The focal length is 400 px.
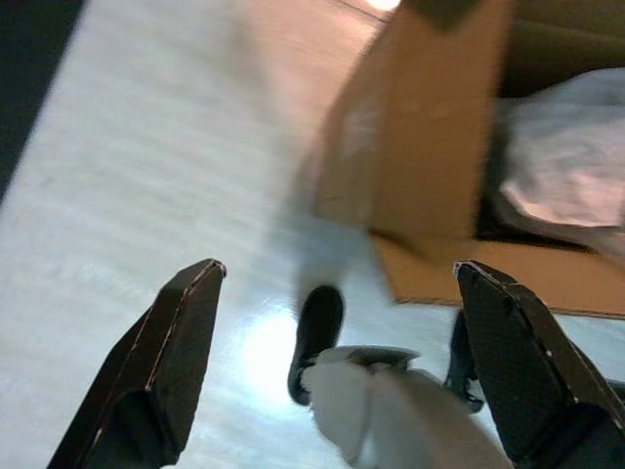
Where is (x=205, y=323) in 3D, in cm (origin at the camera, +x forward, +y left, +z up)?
(9.8, 2.7, -2.3)

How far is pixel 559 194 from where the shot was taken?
0.36 metres

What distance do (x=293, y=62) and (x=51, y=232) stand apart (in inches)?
18.21

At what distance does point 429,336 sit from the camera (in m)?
0.66

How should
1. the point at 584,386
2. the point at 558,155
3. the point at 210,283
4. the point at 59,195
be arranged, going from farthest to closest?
the point at 59,195
the point at 558,155
the point at 210,283
the point at 584,386

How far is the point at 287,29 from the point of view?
637 mm

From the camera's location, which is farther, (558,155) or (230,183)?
(230,183)

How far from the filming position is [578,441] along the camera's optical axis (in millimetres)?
70

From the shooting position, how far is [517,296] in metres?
0.09

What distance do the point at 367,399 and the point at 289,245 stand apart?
35.7 centimetres

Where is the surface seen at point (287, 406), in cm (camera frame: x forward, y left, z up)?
(64.6, 4.6, -28.5)

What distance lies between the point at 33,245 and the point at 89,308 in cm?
12.7

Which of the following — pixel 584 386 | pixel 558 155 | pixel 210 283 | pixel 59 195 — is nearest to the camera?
pixel 584 386

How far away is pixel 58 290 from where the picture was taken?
0.61 metres

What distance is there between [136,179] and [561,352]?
0.65 meters

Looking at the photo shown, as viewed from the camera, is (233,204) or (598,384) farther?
(233,204)

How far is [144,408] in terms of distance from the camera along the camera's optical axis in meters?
0.07

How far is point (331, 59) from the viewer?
63.8 cm

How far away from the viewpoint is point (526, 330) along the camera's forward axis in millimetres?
80

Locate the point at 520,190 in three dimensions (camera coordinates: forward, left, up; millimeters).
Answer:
(394, -204, 42)

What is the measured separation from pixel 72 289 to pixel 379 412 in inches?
21.17

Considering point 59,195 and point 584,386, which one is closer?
point 584,386

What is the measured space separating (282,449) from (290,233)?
0.36 meters
